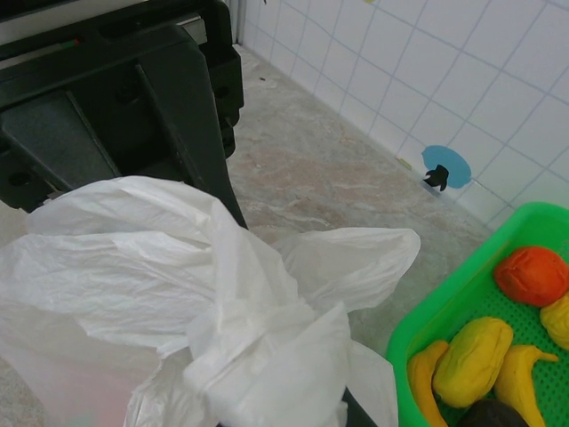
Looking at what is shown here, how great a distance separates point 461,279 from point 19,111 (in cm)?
35.6

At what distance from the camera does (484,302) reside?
433 millimetres

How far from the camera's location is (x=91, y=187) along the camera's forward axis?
0.095m

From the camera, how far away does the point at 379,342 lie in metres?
0.383

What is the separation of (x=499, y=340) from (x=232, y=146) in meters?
0.354

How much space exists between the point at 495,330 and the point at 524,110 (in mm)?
296

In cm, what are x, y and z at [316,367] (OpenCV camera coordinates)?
(0.6, 3.0, 6.7)

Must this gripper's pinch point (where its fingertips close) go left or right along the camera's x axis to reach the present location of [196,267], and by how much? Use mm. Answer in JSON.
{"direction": "left", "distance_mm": 27}

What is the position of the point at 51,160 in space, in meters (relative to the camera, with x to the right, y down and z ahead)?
(-0.064, -0.014, 0.093)

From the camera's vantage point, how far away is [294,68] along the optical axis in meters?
0.744

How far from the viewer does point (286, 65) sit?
75.7 centimetres

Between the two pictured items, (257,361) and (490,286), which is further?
(490,286)

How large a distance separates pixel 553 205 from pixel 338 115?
395 millimetres

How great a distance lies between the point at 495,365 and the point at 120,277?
0.376m

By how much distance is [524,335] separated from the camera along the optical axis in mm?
413

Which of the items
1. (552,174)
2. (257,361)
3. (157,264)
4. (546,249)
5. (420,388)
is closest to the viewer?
(257,361)

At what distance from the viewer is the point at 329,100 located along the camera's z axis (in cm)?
70.9

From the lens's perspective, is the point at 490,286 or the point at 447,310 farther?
the point at 490,286

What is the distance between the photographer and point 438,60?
518mm

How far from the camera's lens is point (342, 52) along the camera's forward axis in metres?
0.637

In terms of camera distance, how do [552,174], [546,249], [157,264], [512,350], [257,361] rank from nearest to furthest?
[257,361]
[157,264]
[512,350]
[546,249]
[552,174]

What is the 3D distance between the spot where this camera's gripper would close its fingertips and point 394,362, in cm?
21.1

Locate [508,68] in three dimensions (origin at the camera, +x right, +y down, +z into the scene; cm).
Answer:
(29.2, -19.2, 45.6)

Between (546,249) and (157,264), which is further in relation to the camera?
(546,249)

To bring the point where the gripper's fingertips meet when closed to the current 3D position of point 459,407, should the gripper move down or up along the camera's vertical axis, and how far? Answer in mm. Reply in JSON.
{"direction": "down", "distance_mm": 148}

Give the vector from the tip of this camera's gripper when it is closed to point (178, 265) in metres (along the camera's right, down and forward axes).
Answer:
(-0.032, -0.020, 0.001)

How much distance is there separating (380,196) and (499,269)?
189 millimetres
